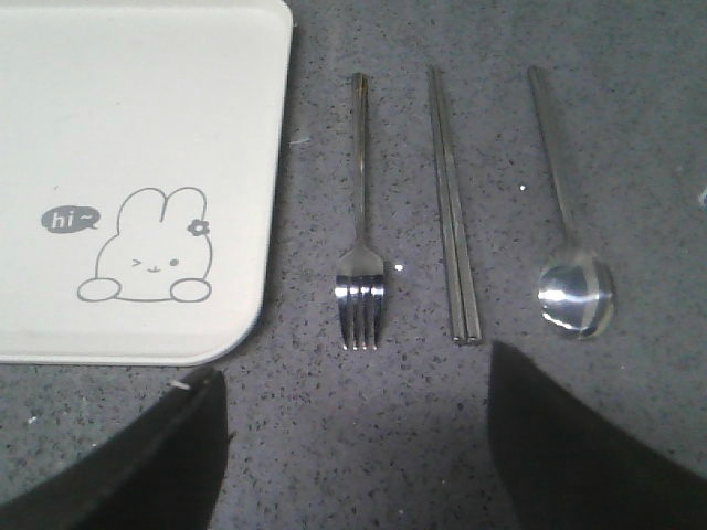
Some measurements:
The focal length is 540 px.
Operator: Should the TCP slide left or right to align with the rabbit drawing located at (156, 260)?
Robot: Confirmed: left.
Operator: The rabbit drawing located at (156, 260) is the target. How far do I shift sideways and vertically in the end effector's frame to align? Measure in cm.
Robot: It's 10.6 cm left and 3.3 cm down.
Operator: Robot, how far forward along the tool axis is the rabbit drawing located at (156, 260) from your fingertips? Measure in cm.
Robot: 16.7 cm more.
